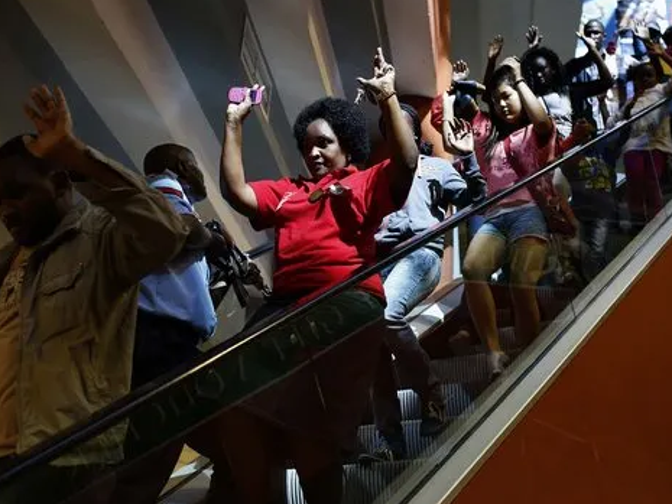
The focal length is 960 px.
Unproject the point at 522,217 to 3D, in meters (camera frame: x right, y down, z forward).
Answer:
(0.71, -0.13, 3.62)

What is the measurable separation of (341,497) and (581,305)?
1.69m

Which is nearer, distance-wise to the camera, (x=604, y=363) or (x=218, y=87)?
(x=604, y=363)

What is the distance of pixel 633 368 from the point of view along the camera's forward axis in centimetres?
378

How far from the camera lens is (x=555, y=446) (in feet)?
10.1

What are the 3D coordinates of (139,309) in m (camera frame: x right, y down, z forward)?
(-0.56, 0.16, 2.76)

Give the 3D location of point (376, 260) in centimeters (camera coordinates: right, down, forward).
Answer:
(12, 2, 277)

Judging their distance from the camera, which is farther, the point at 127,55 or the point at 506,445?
the point at 127,55

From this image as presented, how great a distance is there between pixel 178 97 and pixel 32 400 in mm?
5781

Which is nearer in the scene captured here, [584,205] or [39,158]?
[39,158]

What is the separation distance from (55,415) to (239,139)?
1.43 m

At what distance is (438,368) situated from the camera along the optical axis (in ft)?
9.48

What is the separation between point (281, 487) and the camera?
2.29m

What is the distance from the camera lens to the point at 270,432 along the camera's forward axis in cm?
230

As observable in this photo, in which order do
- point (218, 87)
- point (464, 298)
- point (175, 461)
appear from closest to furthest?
point (175, 461), point (464, 298), point (218, 87)

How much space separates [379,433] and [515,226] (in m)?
1.31

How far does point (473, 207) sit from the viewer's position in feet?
11.0

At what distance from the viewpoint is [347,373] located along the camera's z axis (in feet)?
8.21

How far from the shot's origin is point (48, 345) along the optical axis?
2.07 metres

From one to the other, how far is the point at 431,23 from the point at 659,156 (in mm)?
4075

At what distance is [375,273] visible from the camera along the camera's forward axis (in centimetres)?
264

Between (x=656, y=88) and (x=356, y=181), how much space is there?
11.9ft

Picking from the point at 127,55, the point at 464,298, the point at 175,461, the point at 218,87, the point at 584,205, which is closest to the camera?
the point at 175,461
